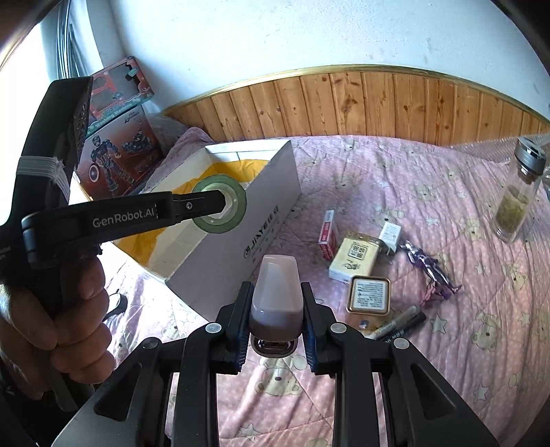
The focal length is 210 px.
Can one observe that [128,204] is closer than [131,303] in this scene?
Yes

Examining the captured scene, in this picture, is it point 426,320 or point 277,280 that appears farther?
point 426,320

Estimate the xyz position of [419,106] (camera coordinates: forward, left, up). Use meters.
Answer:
(0.404, -0.400, 0.350)

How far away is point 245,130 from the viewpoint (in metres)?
0.73

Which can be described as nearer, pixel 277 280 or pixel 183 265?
pixel 277 280

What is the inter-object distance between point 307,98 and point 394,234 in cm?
49.9

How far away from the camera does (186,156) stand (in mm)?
771

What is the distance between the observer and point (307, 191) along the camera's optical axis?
16.98 inches

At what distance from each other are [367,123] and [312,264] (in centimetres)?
48.7

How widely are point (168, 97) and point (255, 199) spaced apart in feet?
2.83

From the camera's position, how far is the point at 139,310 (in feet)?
1.02

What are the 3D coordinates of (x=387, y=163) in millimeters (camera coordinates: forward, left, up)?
(440, -273, 169)

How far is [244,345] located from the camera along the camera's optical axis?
0.243 ft

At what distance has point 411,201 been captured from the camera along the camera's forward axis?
337 mm

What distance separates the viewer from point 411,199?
34.1 centimetres

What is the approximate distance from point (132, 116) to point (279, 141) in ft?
2.65

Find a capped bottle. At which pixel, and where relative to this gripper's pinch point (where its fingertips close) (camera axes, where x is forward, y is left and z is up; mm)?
(276, 292), offset (-35, 0, 9)

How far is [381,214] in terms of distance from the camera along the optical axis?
336 millimetres

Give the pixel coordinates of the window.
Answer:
(51, 51)
